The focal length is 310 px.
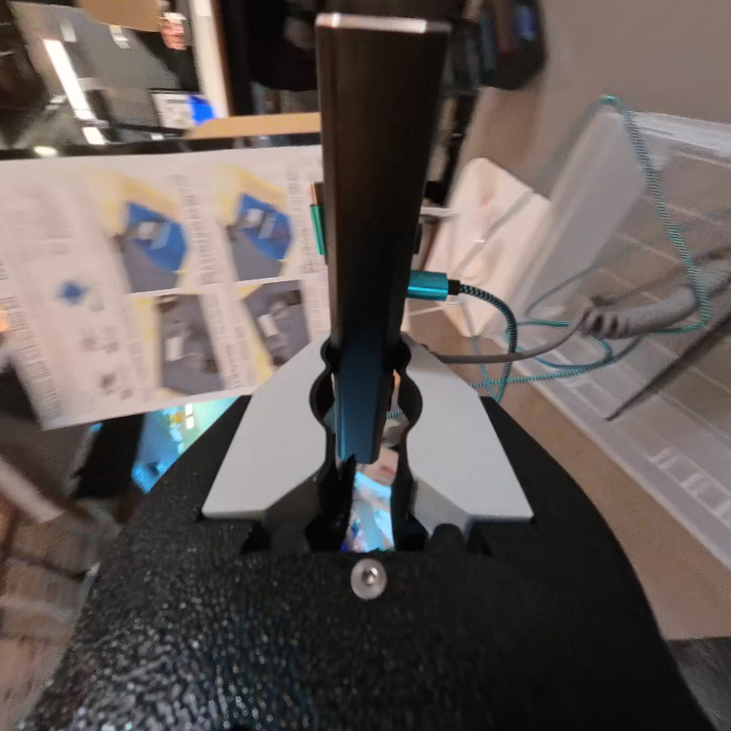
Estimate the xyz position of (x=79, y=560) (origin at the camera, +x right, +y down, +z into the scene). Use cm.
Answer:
(-374.7, 255.2, 401.1)

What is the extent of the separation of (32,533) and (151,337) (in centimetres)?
492.0

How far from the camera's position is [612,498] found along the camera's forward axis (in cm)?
37.3

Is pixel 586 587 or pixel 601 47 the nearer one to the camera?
pixel 586 587

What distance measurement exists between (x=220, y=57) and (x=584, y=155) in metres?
1.465

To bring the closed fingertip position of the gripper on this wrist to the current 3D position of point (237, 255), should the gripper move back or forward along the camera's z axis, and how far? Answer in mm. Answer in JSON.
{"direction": "forward", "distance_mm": 212}

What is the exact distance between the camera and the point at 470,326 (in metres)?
0.513

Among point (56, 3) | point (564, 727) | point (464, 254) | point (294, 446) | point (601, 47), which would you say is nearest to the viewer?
point (564, 727)

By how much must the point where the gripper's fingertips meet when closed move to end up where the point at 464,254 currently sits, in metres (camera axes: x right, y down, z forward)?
(0.156, -0.160, 0.332)

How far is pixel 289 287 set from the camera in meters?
0.382

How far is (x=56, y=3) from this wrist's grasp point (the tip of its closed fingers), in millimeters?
1603

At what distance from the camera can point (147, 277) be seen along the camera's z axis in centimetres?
35.2

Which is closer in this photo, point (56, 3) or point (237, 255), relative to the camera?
point (237, 255)

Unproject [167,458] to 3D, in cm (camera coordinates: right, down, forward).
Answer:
(-293.1, 137.1, 453.6)

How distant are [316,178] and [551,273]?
0.282 m

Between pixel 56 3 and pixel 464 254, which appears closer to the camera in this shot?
pixel 464 254

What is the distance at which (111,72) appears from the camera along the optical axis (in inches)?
99.35

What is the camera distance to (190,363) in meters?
0.382

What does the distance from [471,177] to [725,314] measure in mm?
333

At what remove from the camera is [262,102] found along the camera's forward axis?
2.609 meters

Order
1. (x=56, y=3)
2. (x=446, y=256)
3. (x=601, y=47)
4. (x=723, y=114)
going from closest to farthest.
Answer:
(x=723, y=114) < (x=601, y=47) < (x=446, y=256) < (x=56, y=3)

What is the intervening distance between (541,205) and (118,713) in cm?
47.0

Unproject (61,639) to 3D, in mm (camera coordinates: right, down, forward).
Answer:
(-3341, 3010, 3375)

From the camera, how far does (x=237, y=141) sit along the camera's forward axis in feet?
1.110

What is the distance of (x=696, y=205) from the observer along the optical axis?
0.255 m

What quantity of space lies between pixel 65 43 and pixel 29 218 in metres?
1.398

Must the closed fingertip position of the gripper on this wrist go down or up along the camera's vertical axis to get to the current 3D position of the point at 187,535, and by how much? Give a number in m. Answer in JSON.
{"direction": "down", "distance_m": 0.048}
